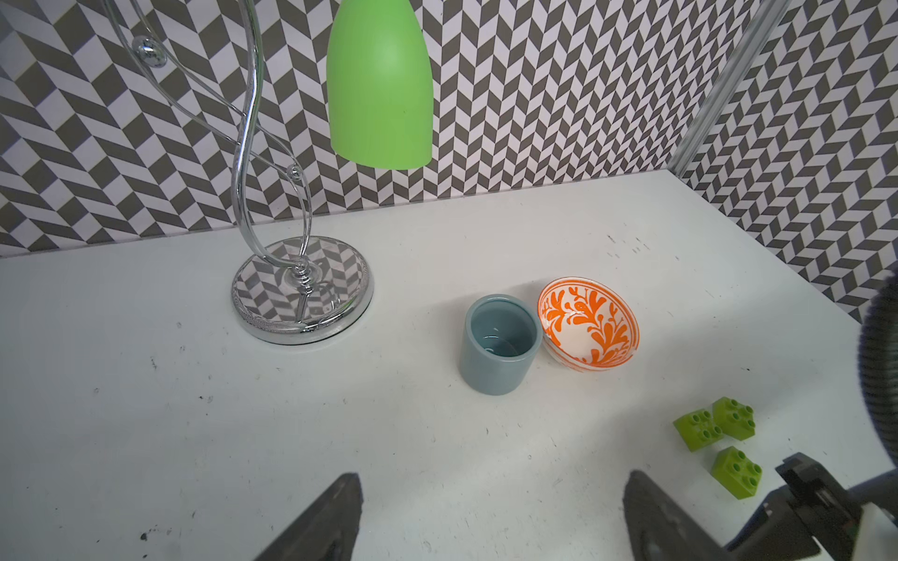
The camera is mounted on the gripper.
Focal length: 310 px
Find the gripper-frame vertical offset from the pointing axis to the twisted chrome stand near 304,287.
Shift 2.4 inches down.

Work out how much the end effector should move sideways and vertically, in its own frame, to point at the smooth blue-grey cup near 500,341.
Shift 1.1 inches right and 4.3 inches down.

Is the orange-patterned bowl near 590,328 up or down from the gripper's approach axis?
The gripper should go down.

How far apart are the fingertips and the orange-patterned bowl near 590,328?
12.8 inches from the fingertips.

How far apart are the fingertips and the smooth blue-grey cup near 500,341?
10.3 inches from the fingertips.

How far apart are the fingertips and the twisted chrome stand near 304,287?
13.3 inches from the fingertips.

